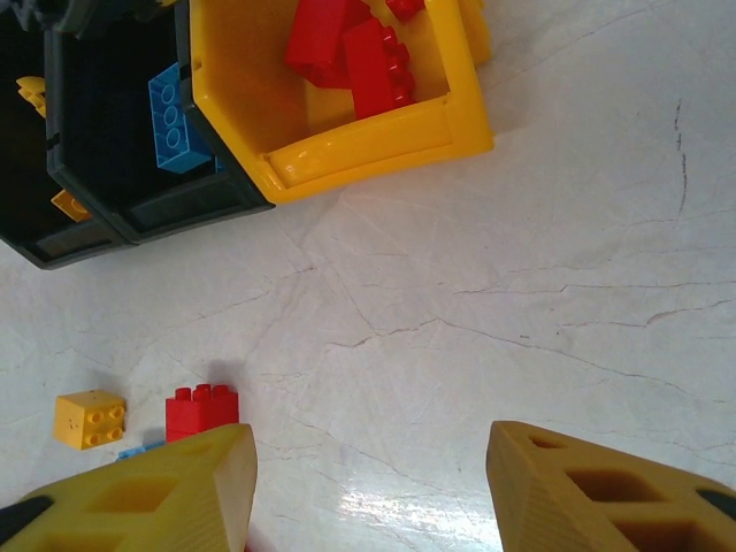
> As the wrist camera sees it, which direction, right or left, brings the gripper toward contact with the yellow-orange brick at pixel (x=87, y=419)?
Left.
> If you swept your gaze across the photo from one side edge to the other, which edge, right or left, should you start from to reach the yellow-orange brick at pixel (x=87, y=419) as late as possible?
Right.
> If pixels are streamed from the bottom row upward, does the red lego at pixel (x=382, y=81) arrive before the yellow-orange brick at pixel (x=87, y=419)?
No.
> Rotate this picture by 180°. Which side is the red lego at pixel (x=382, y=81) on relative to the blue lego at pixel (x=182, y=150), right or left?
Left.
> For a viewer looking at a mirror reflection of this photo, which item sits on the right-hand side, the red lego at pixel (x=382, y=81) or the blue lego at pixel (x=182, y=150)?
The blue lego.
